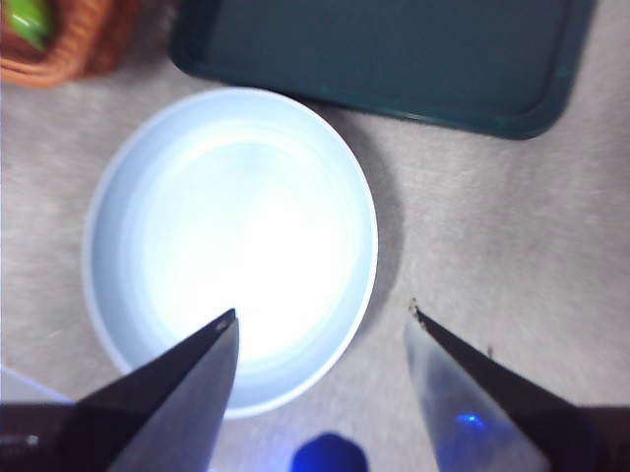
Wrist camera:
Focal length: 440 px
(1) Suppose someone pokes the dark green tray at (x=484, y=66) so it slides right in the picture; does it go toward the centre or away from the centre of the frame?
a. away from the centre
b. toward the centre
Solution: a
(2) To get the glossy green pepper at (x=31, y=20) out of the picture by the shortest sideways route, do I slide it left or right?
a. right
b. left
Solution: b
